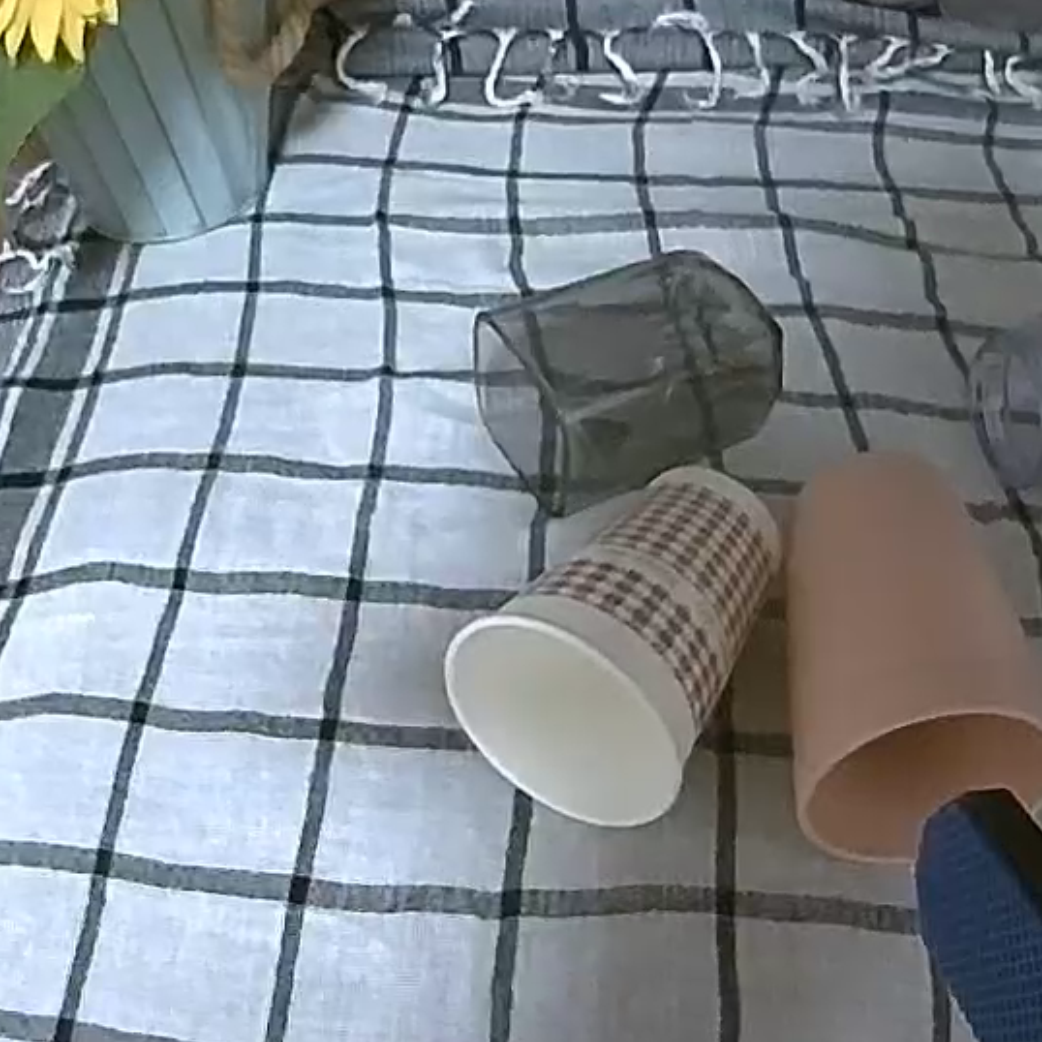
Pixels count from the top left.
[request] Suppose the picture is mirrored top-to-bottom. Is the plaid-patterned paper cup located at 589,682 then to the left or right of the pink cup located at 922,700?
[reply] left
[request] From the camera's viewpoint, on which side of the plaid-patterned paper cup located at 589,682 is the pink cup located at 922,700 located: right or left?
[reply] right
